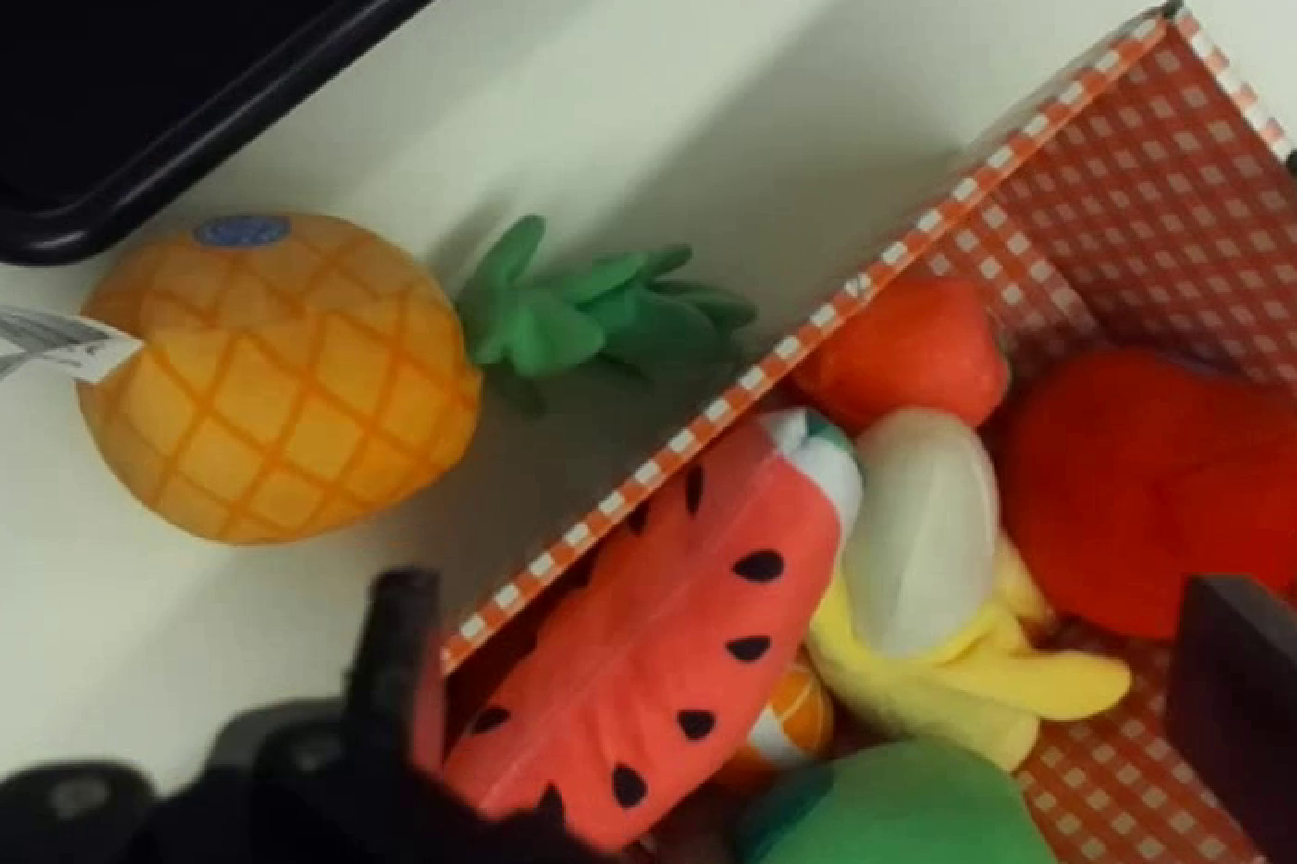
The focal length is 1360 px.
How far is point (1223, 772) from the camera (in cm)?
14.7
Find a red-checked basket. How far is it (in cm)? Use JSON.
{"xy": [1255, 237], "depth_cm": 32.9}
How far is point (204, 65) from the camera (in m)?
0.37
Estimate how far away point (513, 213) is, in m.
0.39
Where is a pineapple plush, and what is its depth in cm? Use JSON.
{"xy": [284, 383], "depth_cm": 31.0}
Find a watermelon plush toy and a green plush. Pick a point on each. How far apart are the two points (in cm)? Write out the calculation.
Watermelon plush toy: at (663, 631), depth ~ 30.5 cm
Green plush: at (903, 835), depth ~ 33.0 cm
Offset in the image plane ~ 8.1 cm
Depth offset = 33.0 - 30.5 = 2.5 cm
Total distance = sqrt(offset in the image plane**2 + depth offset**2) = sqrt(8.1**2 + 2.5**2) = 8.5 cm
